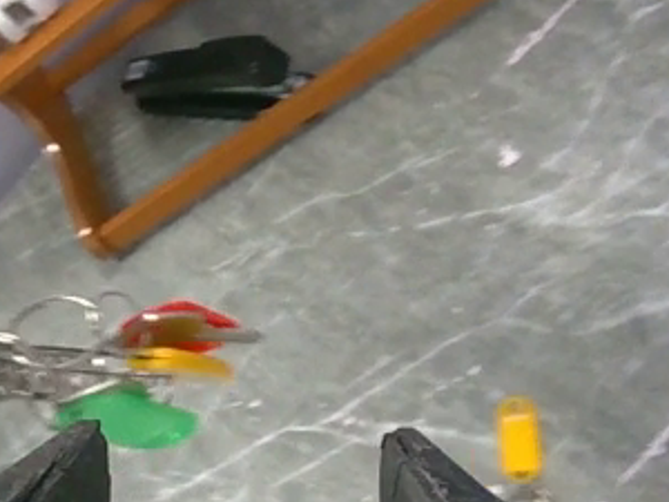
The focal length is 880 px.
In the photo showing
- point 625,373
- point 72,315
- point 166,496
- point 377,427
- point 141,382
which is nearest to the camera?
point 141,382

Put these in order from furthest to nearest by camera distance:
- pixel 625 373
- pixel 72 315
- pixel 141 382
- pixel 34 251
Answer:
pixel 34 251 > pixel 72 315 > pixel 625 373 > pixel 141 382

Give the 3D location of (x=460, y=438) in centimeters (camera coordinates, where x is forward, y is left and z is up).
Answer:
(50.2, -7.2, -10.8)

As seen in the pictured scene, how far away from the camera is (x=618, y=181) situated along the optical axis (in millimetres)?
523

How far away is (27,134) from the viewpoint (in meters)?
0.756

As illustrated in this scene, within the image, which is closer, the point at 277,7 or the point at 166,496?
the point at 166,496

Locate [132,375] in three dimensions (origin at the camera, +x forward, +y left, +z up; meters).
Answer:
(0.217, 0.051, -0.032)

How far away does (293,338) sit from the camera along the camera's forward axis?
22.47 inches

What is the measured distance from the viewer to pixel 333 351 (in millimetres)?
555

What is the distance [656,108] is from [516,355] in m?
0.166

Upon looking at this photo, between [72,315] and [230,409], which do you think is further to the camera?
[72,315]

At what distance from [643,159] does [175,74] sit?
0.315 metres

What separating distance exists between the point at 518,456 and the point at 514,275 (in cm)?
10.8

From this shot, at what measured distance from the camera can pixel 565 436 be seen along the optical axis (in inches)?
18.91

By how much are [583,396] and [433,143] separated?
0.627 ft

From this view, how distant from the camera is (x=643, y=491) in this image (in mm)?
455

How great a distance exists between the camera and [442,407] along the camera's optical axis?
51.4 cm

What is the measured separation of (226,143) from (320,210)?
8.2cm

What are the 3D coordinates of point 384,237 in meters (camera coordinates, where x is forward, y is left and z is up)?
(0.571, -0.031, 0.008)

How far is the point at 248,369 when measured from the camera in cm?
57.5

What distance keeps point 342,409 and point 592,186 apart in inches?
7.81

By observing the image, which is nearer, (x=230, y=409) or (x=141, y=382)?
(x=141, y=382)

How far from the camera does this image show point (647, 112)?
531 millimetres
